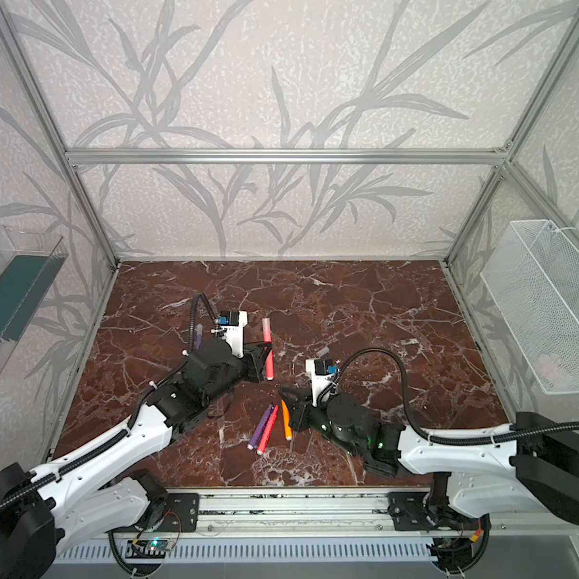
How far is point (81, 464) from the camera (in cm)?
45.4
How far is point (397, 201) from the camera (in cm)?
111.5
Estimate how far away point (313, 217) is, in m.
1.16
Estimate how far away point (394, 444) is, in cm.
59.9
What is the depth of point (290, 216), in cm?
115.4
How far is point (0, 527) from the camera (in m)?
0.43
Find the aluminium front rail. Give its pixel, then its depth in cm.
(222, 513), 76.5 cm
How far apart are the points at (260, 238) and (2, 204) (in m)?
0.71
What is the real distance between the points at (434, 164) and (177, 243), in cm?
84.0
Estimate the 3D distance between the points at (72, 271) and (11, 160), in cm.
34.1
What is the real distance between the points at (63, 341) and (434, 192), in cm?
117.4
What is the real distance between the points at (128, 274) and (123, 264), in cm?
5.9
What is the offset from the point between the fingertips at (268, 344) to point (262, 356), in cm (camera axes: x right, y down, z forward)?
-1.2, 2.1, -2.8
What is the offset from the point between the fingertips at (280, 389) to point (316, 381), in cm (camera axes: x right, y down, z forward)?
6.8, -3.6, -7.8
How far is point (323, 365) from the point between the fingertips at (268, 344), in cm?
13.8
